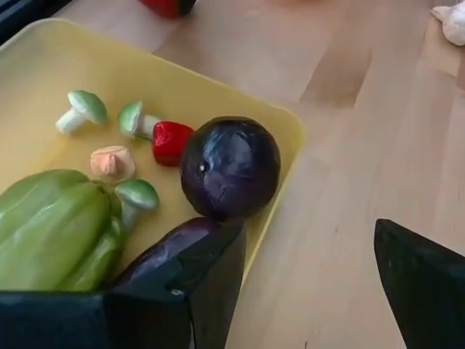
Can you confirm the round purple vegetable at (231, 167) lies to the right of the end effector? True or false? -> False.
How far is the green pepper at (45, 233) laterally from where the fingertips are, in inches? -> Left by 4.7 inches.
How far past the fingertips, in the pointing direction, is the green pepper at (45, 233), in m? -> Around 0.032 meters.
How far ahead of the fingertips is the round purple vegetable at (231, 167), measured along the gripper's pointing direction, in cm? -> Around 7.4 centimeters.
